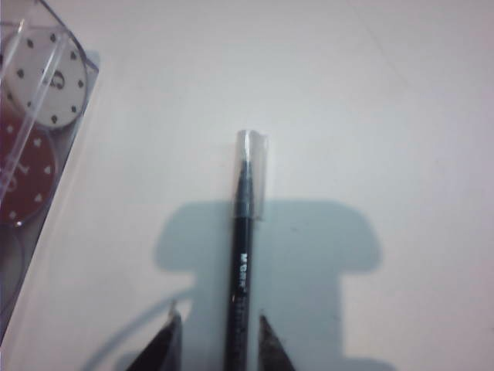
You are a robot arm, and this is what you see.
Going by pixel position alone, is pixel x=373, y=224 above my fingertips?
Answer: Yes.
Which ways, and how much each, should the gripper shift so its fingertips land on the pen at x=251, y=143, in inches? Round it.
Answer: 0 inches right, 1 inch up, 3 inches forward.
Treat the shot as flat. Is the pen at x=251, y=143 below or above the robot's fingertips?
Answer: The pen at x=251, y=143 appears above the robot's fingertips in the shot.
